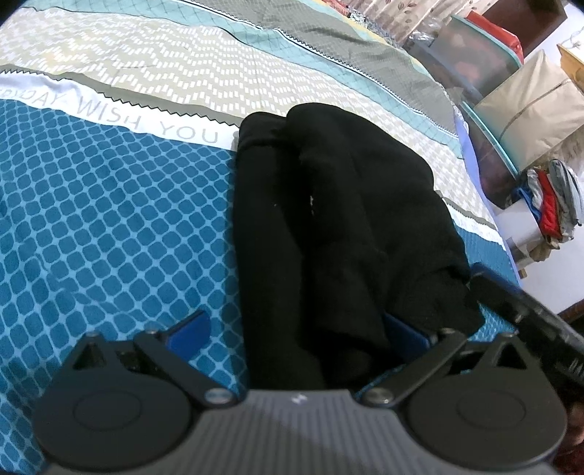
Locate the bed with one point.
(110, 219)
